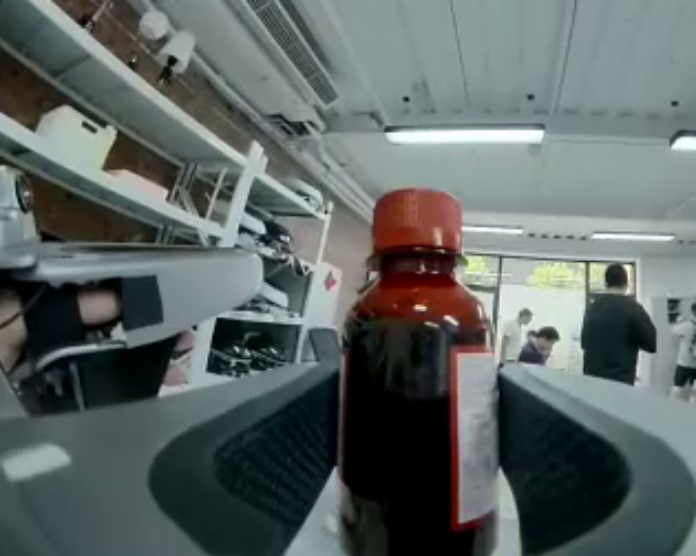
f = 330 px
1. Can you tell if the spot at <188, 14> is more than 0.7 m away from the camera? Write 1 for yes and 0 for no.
1
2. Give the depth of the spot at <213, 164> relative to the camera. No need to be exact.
1.9 m
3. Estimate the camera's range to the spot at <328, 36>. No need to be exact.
1.9 m
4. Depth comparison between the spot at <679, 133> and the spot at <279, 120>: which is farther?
the spot at <279, 120>
